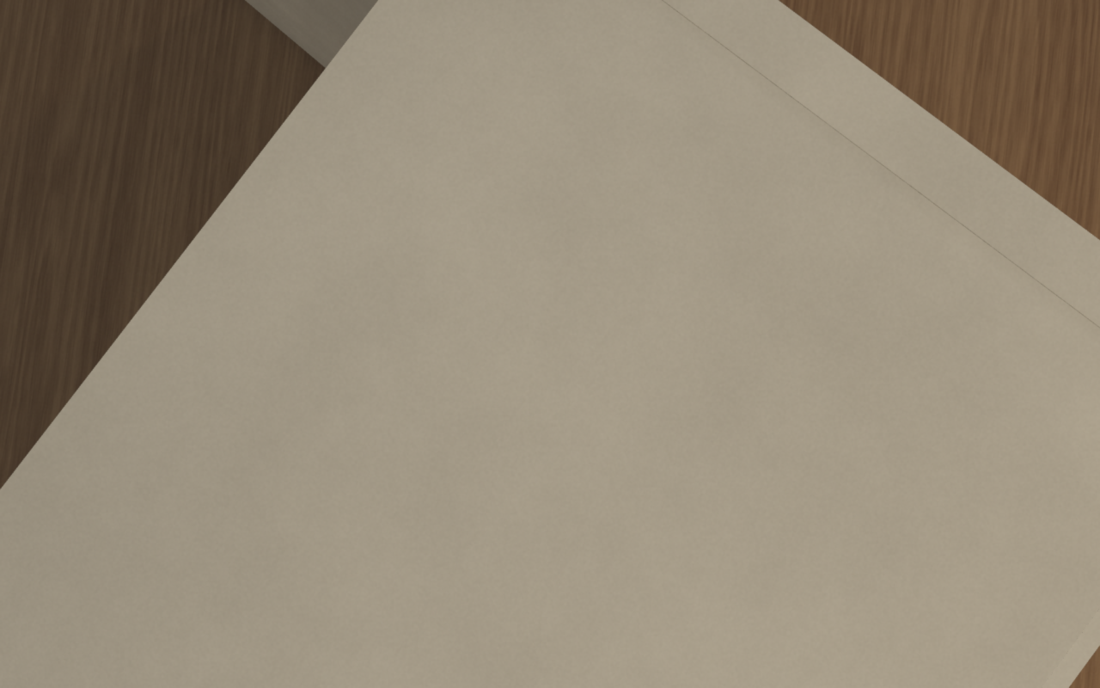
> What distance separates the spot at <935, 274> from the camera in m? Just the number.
0.204
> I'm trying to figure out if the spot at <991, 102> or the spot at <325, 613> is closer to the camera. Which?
spot at <325, 613>
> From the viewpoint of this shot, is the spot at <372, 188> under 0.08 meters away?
no
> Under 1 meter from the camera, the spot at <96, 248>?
yes
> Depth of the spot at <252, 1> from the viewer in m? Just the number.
0.803
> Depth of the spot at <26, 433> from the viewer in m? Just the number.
0.826
